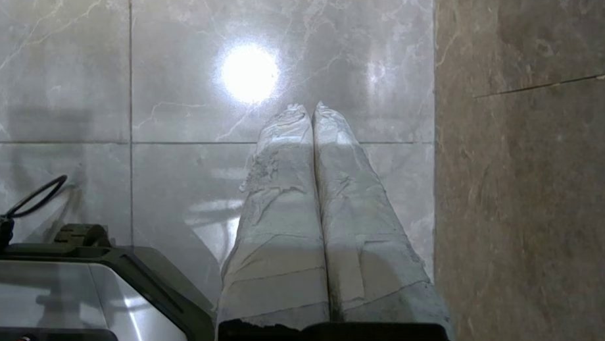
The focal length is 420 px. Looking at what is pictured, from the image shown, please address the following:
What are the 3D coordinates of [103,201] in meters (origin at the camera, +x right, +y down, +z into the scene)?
(-0.383, 0.060, 0.793)

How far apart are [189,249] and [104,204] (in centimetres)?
18.5

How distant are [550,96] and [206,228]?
0.60 meters

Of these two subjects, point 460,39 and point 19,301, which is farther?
point 460,39

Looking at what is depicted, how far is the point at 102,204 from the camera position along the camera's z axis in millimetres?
793

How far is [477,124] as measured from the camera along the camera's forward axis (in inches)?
25.97

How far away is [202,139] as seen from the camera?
0.80 metres

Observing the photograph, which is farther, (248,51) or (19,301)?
(248,51)

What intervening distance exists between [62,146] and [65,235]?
0.18 metres

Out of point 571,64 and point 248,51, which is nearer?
point 571,64

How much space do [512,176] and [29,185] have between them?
826 mm

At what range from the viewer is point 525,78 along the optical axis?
0.54 m

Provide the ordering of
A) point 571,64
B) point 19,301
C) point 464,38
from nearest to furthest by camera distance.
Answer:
point 571,64
point 19,301
point 464,38

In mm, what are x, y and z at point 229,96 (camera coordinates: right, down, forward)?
(-140, -141, 797)

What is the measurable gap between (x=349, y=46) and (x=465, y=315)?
51.5 cm

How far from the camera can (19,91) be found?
0.76m

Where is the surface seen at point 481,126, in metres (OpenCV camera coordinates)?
(0.267, -0.066, 0.651)

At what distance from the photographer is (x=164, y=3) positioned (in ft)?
2.54

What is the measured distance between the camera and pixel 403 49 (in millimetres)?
818

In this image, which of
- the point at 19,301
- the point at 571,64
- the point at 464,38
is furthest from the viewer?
the point at 464,38

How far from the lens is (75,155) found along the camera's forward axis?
0.78 m

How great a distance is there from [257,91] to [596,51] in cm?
53.2

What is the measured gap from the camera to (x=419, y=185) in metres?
0.84
